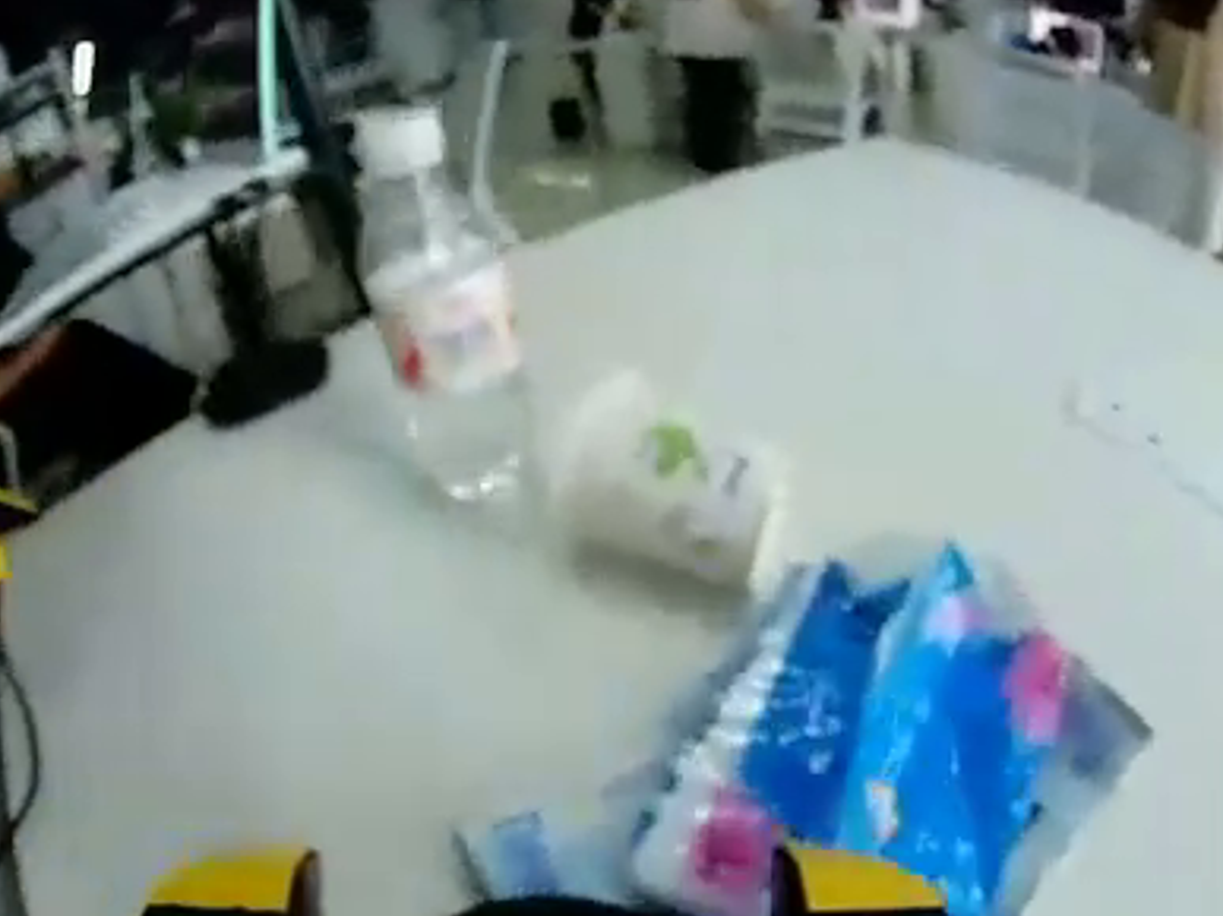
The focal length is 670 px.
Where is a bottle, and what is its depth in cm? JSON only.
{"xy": [434, 263], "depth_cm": 23.6}
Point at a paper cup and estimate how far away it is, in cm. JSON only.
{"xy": [643, 478], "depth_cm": 23.2}
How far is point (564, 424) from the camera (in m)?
0.351
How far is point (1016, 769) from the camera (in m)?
0.154
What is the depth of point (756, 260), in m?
0.468
